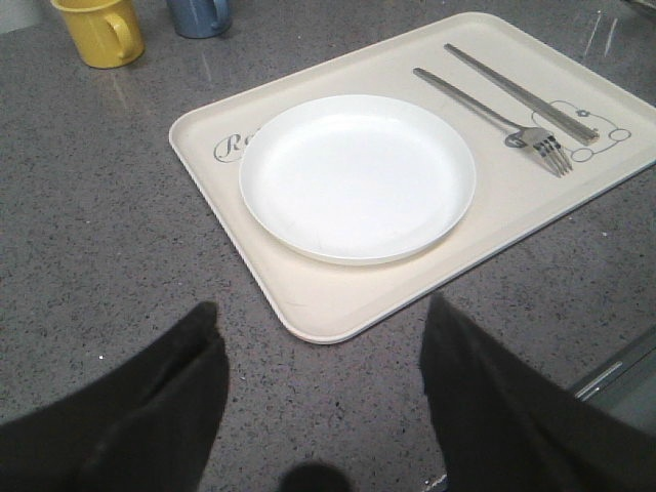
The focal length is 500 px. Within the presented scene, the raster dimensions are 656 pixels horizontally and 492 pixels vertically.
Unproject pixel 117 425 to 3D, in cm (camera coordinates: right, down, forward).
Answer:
(-2.8, 2.7, 6.8)

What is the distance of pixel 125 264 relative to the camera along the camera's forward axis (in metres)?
0.361

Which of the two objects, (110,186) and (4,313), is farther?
(110,186)

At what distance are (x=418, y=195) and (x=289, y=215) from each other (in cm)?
10.2

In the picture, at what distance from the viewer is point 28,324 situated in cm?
33.2

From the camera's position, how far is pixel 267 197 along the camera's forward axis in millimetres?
393

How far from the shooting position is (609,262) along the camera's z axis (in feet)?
1.134

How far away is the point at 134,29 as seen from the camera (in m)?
0.512

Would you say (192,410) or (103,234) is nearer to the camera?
(192,410)

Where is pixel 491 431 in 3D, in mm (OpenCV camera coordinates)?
(27, 34, 83)

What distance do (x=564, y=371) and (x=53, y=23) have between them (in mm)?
636

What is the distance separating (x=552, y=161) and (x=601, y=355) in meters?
0.169

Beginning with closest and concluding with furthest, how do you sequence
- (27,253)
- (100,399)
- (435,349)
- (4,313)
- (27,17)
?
(100,399) < (435,349) < (4,313) < (27,253) < (27,17)

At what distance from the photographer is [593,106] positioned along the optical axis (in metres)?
0.453

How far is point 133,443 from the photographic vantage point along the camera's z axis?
7.1 cm

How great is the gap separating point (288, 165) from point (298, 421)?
0.685 ft

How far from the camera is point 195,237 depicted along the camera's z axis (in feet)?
1.228

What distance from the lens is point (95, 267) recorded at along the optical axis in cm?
36.0

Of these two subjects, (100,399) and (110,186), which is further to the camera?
(110,186)

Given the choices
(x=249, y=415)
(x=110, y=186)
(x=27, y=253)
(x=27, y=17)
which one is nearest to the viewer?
(x=249, y=415)

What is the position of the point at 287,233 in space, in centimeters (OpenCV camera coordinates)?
(-3.0, 0.7, 37.0)

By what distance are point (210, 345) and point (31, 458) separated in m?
0.042
